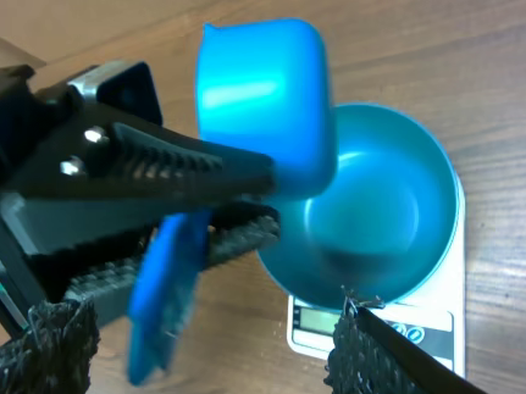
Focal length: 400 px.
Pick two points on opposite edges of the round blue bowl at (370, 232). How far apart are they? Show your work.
True size ≈ 15.9 cm
Opposite edges: (310, 303), (424, 128)
Size in pixels = sqrt((424 - 310)^2 + (303 - 128)^2) = 209 px
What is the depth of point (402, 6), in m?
0.437
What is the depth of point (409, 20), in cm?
42.8
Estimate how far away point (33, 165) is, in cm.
11.9
